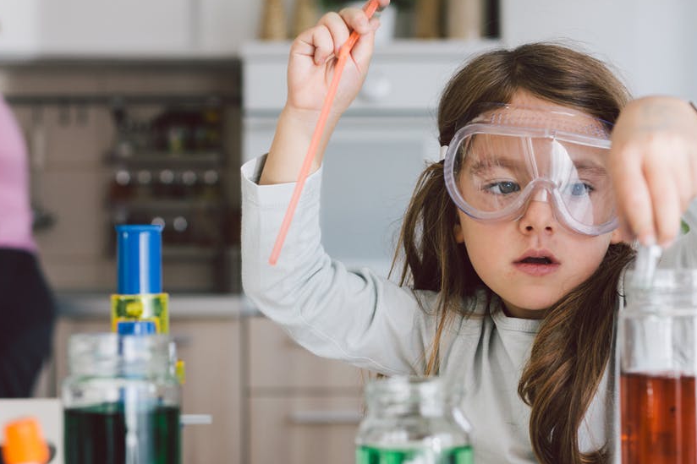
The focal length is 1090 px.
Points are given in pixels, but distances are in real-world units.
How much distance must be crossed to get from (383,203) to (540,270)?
2074mm

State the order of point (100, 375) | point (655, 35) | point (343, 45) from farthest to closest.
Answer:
point (655, 35)
point (343, 45)
point (100, 375)

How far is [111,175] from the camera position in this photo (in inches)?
144

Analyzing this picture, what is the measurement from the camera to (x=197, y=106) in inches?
142

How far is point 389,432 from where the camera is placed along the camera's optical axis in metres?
0.55

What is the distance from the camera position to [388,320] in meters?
1.19

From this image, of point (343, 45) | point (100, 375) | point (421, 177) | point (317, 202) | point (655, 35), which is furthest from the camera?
point (655, 35)

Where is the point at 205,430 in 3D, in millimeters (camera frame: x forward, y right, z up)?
(2972, -387, -541)

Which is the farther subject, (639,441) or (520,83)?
(520,83)

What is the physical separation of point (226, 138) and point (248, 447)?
112 cm

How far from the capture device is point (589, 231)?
1.00 meters

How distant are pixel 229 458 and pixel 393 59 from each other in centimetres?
121

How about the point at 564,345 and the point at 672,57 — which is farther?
the point at 672,57

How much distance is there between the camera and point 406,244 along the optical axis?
4.24 ft

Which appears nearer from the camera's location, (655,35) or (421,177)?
(421,177)

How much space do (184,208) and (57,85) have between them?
23.4 inches

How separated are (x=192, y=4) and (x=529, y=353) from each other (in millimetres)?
2431

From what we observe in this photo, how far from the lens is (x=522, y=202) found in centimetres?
102

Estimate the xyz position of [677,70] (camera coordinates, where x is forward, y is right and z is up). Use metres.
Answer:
(3.10, 0.95, 0.47)

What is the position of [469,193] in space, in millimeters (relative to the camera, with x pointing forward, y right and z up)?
(1085, 121, 39)

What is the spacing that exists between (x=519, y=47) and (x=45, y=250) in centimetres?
269

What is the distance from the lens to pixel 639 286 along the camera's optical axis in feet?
1.99

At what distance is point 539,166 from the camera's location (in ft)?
3.32
